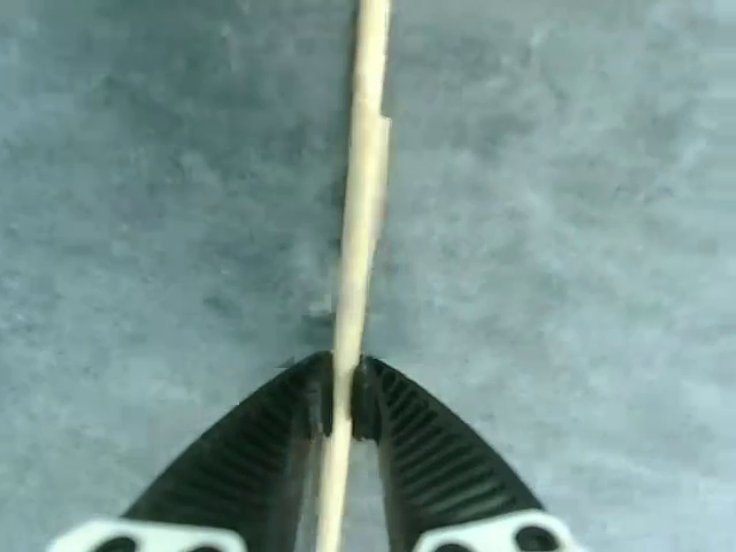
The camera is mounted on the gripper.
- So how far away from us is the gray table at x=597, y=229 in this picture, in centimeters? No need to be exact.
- Maybe 12 centimeters.
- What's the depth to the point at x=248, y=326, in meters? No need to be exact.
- Looks like 0.13 meters.
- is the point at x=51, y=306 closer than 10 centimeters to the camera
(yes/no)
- No.
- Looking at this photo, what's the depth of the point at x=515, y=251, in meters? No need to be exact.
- About 0.12 meters.
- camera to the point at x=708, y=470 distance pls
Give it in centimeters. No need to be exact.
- It's roughly 13 centimeters from the lens.
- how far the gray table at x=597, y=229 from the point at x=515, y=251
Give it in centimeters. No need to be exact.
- Around 2 centimeters, point to point.
